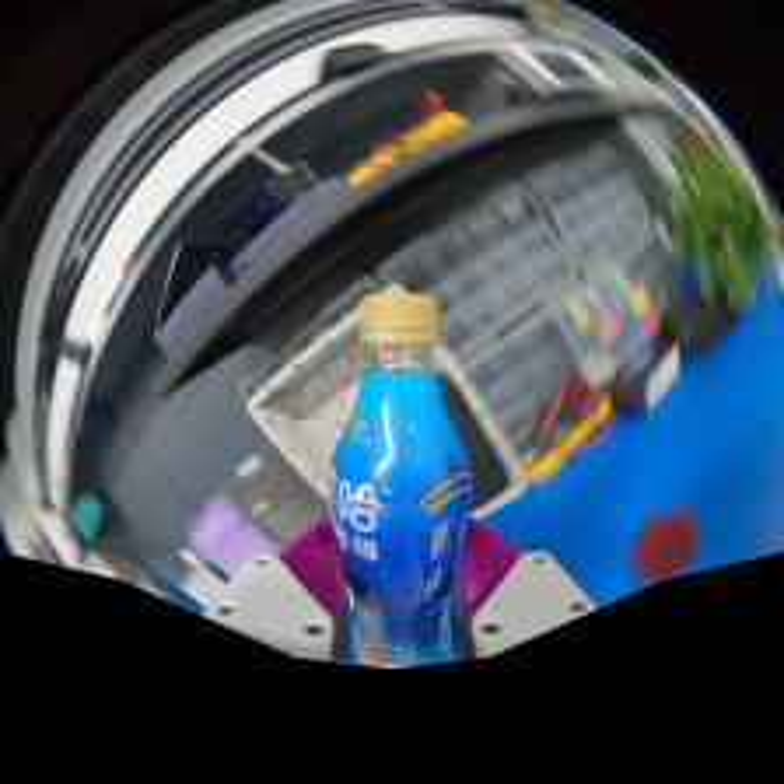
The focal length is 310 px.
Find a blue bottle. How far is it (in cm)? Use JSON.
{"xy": [400, 481], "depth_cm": 8.5}
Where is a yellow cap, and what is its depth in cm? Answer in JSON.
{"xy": [383, 316], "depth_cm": 9.2}
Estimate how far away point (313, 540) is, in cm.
10.8
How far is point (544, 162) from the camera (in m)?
0.46
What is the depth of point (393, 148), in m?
0.29
